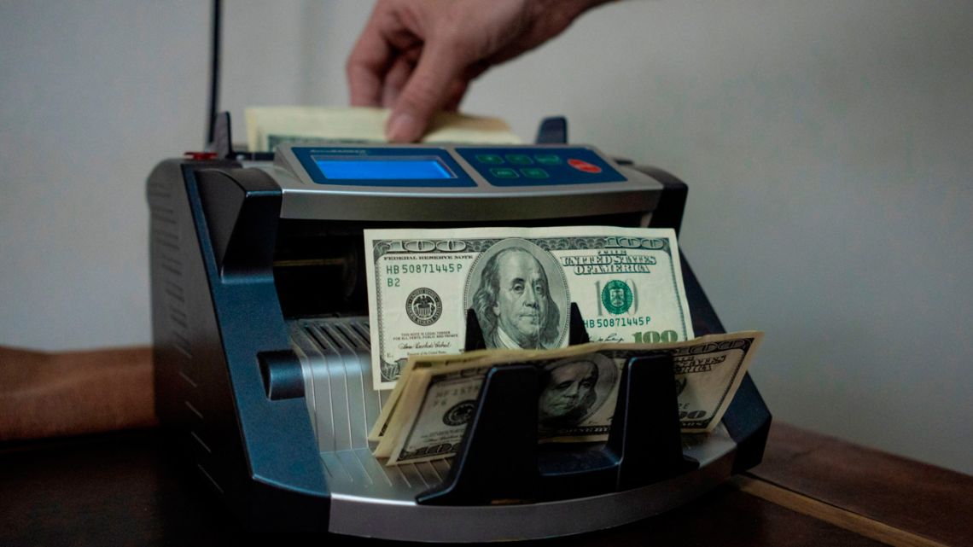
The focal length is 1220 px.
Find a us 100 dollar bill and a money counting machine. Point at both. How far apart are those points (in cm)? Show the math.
Us 100 dollar bill: pixel (560, 392), depth ≈ 52.5 cm
Money counting machine: pixel (312, 344), depth ≈ 54.7 cm
Difference in the image plane ≈ 11.1 cm
Depth difference = 54.7 − 52.5 = 2.2 cm
Distance = √(difference in the image plane² + depth difference²) = √(11.1² + 2.2²) = 11.3 cm
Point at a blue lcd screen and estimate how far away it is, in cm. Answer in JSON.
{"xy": [382, 167], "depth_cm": 58.7}
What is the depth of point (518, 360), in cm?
49.7
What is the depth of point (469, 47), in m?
0.75
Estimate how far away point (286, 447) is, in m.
0.50
